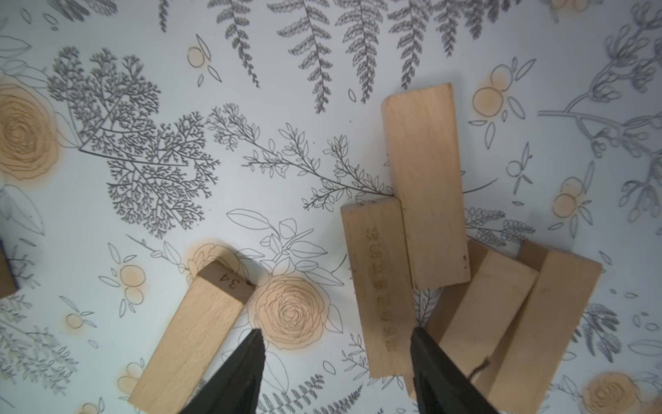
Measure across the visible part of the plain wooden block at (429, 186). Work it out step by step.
True size ≈ 2.7 cm
Endpoints: (394, 191), (461, 183)
Size in pixels = √((461 - 394)² + (191 - 183)²) = 67 px
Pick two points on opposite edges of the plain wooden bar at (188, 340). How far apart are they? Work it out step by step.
True size ≈ 2.5 cm
Endpoints: (166, 328), (214, 356)
Size in pixels = √((214 - 166)² + (356 - 328)²) = 56 px
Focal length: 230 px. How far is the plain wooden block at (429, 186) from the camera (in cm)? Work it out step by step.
Depth = focal length · true size / size in pixels = 230 · 2.7 / 67 = 9.3 cm
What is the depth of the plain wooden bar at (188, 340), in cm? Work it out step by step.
Depth = focal length · true size / size in pixels = 230 · 2.5 / 56 = 10.3 cm
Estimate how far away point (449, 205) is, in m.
0.097
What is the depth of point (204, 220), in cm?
11.3
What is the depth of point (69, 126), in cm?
10.7
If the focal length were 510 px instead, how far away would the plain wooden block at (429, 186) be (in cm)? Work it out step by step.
Depth = focal length · true size / size in pixels = 510 · 2.7 / 67 = 20.6 cm
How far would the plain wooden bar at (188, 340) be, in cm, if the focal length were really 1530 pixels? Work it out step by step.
Depth = focal length · true size / size in pixels = 1530 · 2.5 / 56 = 68.3 cm
